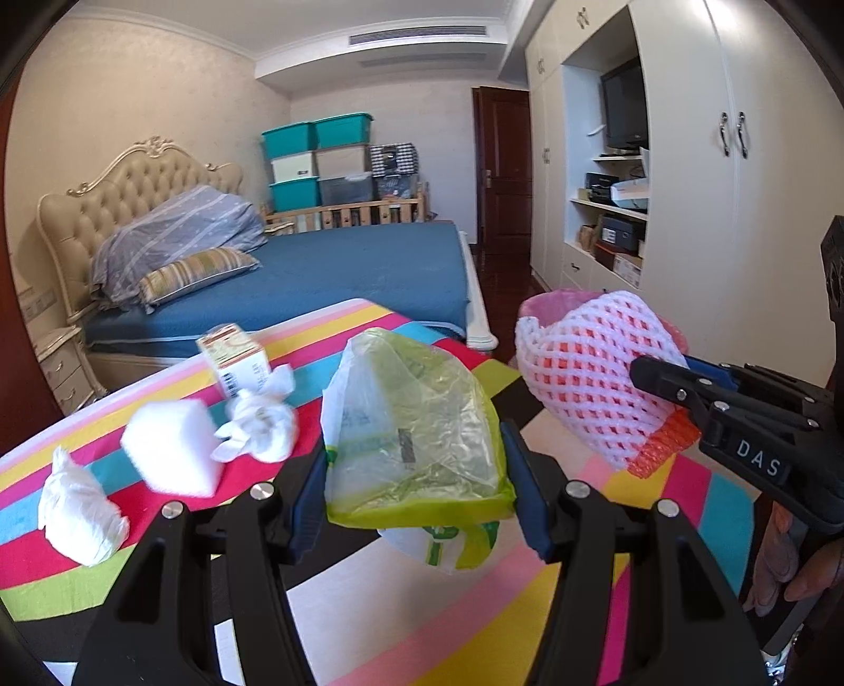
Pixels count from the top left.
Given a maximum jaw aperture of 3 centimeters, is the plastic bag seen at (414, 448) too wide to be grasped between the jaws?
A) Yes
B) No
Answer:
A) Yes
Horizontally in the image, is the plastic bag seen at (414, 448) on the left or the right of the white foam block seen at (168, 439)?
A) right
B) left
Answer:
A) right
What depth direction, closer to the camera or farther from it, takes the white foam block seen at (168, 439) to the small carton seen at (236, 358)?
A) farther
B) closer
Answer:
A) farther
